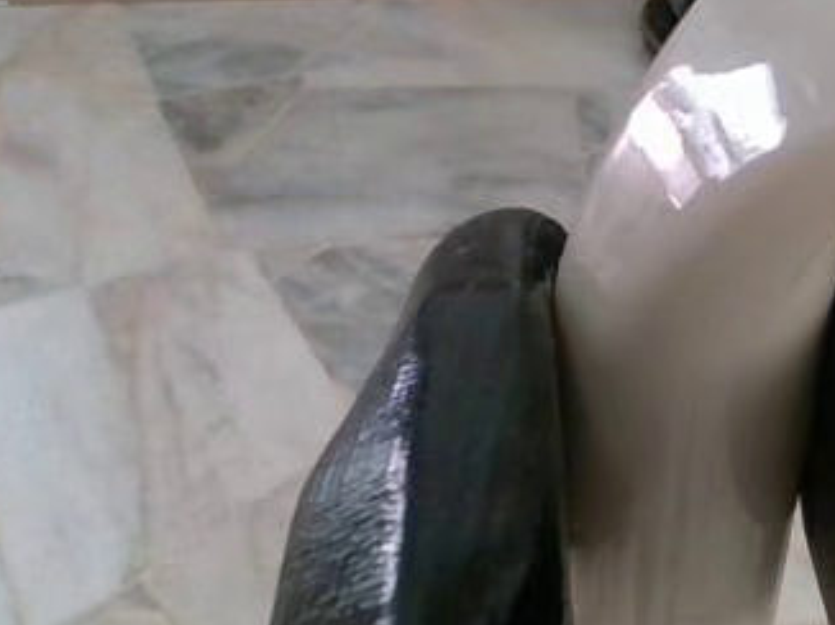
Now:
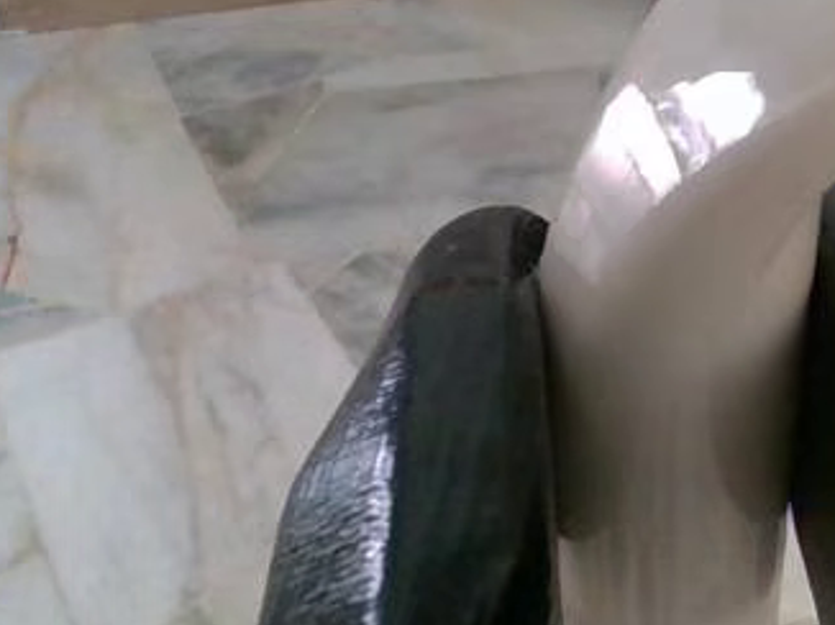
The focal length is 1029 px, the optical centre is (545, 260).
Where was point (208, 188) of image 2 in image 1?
[180, 171]
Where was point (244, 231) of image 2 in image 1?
[213, 216]
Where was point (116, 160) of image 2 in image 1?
[89, 136]
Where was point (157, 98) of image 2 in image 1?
[135, 80]
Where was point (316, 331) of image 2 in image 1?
[278, 319]
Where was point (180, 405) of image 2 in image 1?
[137, 382]
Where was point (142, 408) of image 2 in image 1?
[98, 382]
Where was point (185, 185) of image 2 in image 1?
[157, 167]
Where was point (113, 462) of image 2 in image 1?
[65, 433]
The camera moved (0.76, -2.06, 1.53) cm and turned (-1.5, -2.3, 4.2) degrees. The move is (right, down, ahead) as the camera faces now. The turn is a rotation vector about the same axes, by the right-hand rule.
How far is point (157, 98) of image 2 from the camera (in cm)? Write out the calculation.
In image 1: (135, 80)
Lens distortion: small
Corrected for the turn = (135, 80) rotated by (1.5, 2.3, -4.2) degrees = (168, 84)
Shift in y = 84 - 98 = -14 px
Pixels from centre = 84 - 260 = -176 px
Depth = (focal length · move down - pixels from centre · move ahead) / shift = (1029 · (-2.06) - (-176) · 1.53) / (-14) = (-2119.74 - (-269.28)) / (-14) = -1850.46 / (-14) = 132.2 cm
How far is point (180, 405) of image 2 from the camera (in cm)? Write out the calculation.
In image 1: (137, 382)
Lens distortion: small
Corrected for the turn = (137, 382) rotated by (1.5, 2.3, -4.2) degrees = (194, 381)
Shift in y = 381 - 405 = -24 px
Pixels from centre = 381 - 260 = 121 px
Depth = (focal length · move down - pixels from centre · move ahead) / shift = (1029 · (-2.06) - 121 · 1.53) / (-24) = (-2119.74 - 185.13) / (-24) = -2304.87 / (-24) = 96.0 cm
